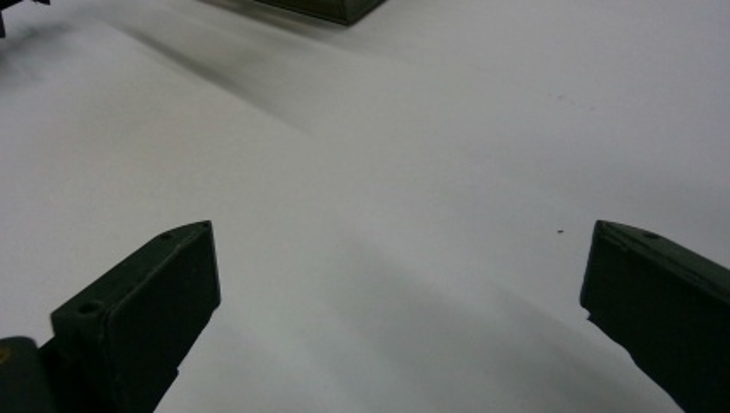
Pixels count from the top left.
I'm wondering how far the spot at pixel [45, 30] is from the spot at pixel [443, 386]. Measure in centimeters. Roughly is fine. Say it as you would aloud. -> Fifty-two centimetres.
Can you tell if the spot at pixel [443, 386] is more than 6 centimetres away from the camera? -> Yes.
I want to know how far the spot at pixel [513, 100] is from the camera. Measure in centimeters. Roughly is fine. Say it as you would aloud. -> Eighteen centimetres.
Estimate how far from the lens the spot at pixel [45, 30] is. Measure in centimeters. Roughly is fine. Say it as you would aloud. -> Forty centimetres.
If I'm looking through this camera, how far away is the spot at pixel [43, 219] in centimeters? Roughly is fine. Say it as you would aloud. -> Twenty-one centimetres.
